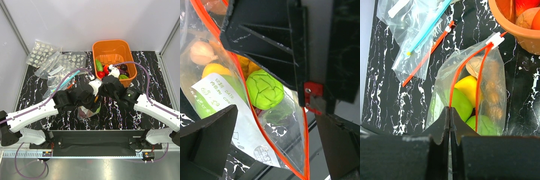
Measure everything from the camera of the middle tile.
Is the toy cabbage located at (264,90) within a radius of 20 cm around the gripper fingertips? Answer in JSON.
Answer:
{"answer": true}
